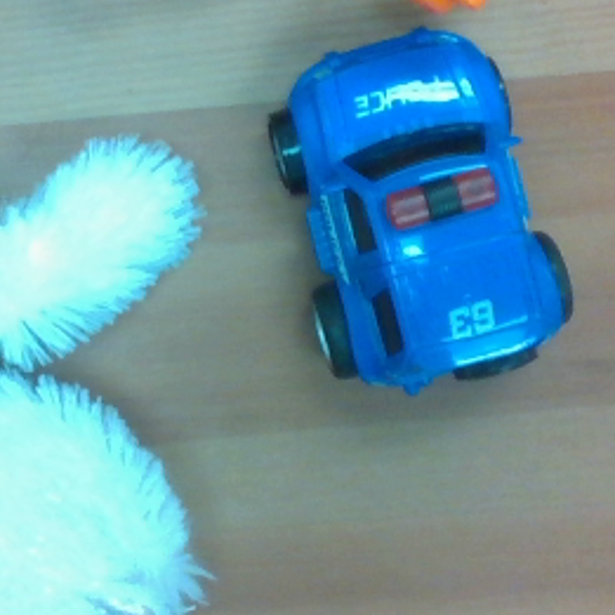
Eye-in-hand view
The length of the blue car is about 4 in.
The camera is separated from the blue car by 15 in.
